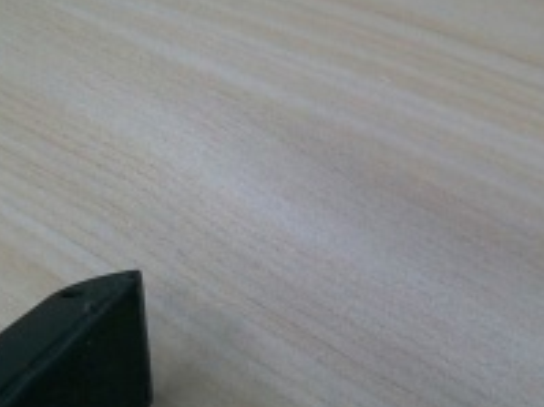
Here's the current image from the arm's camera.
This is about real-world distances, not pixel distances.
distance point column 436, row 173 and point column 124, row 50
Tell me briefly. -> Just about 7.8 centimetres.
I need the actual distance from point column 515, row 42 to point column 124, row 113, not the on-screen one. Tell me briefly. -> Estimated: 8.9 centimetres.
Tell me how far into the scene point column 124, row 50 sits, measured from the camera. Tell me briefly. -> I'd say 14.6 centimetres.
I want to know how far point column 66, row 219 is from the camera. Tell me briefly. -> 12.4 centimetres.
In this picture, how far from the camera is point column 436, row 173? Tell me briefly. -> Roughly 11.8 centimetres from the viewpoint.
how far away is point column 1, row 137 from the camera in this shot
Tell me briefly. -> Somewhere near 13.7 centimetres.
